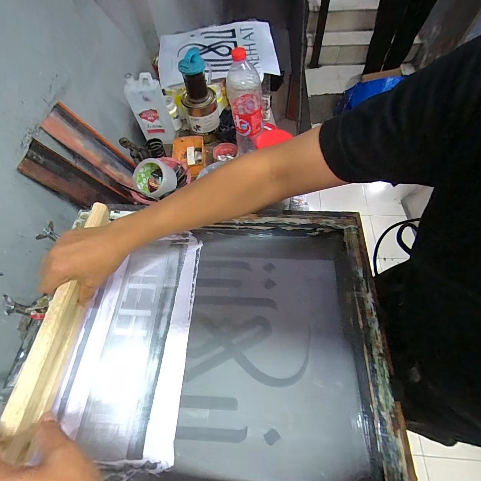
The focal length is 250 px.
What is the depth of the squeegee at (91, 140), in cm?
65.5
